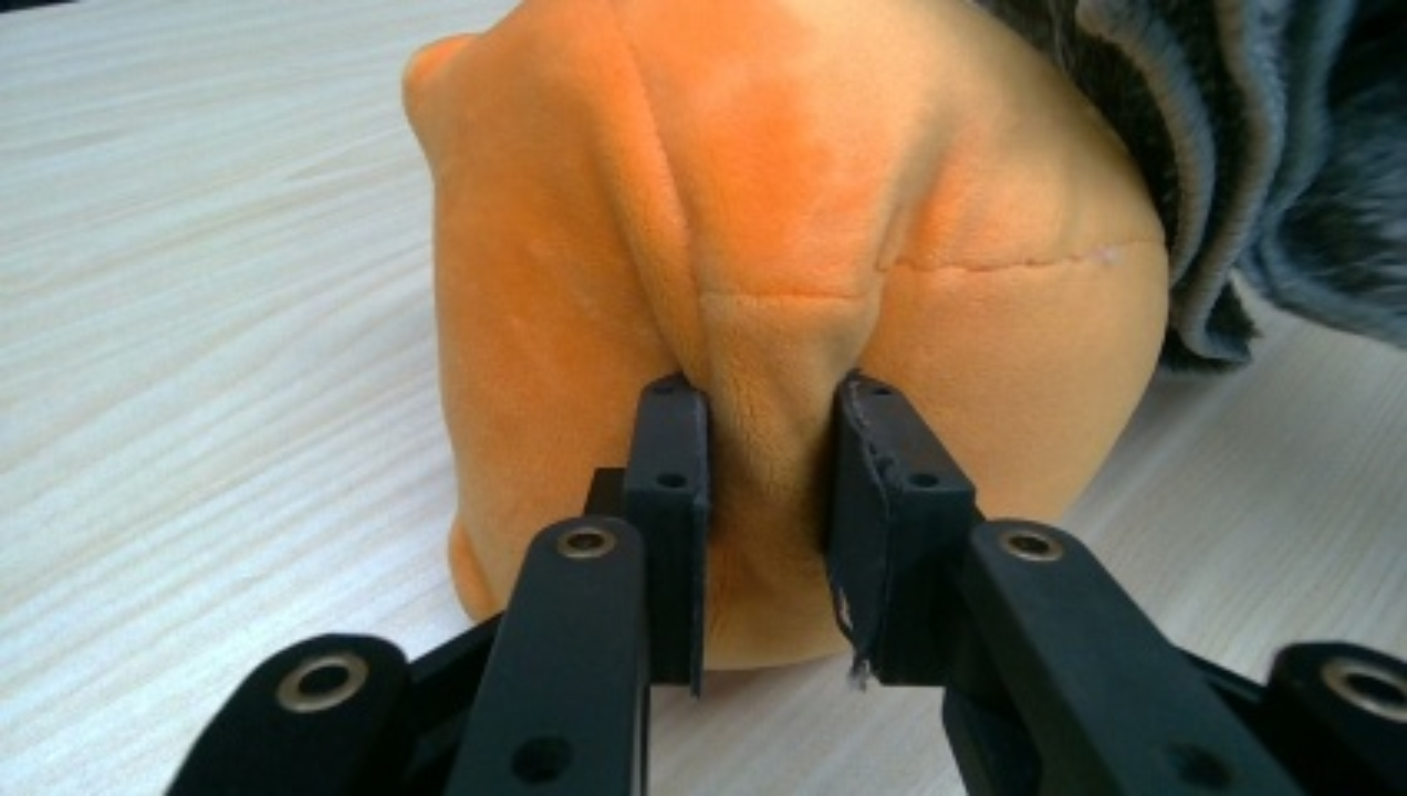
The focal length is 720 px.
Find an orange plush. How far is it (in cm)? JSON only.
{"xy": [778, 190], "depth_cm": 10.5}
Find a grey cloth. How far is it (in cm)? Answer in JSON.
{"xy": [1249, 91], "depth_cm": 12.2}
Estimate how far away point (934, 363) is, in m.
0.100
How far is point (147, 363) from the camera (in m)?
0.183
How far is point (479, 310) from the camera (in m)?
0.104
